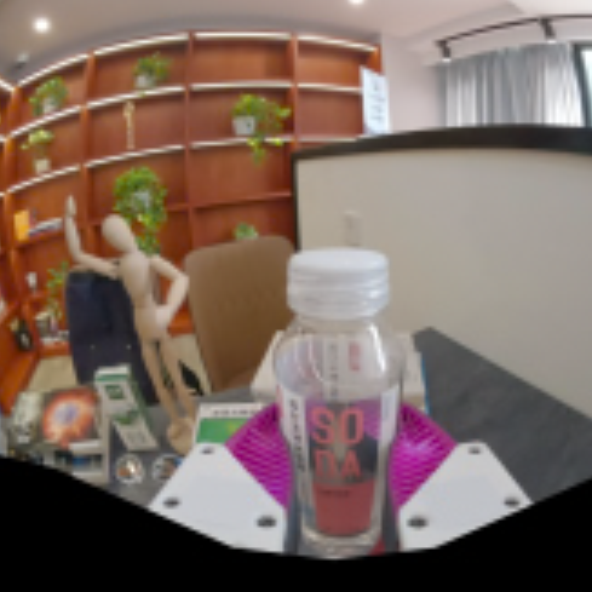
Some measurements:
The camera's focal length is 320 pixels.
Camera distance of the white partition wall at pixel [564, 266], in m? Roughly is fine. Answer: About 0.33 meters from the camera.
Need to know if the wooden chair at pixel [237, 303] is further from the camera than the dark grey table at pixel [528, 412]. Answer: Yes.
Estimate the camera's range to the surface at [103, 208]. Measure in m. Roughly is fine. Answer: It's 1.98 meters away.
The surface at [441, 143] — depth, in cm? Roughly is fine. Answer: The depth is 50 centimeters.
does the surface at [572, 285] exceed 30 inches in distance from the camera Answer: No.
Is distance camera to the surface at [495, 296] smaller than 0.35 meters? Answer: No.
